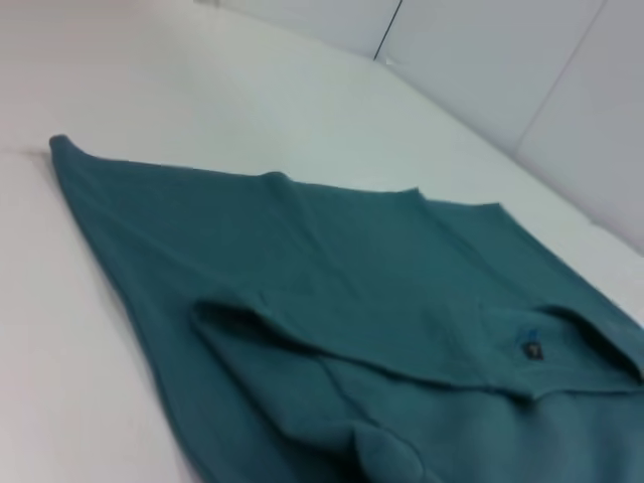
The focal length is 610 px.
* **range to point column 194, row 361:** 0.30 meters
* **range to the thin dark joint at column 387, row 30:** 1.28 meters
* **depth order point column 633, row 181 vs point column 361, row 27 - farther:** point column 361, row 27
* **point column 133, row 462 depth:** 0.24 meters
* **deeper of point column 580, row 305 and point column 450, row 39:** point column 450, row 39
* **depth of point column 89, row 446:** 0.24 meters
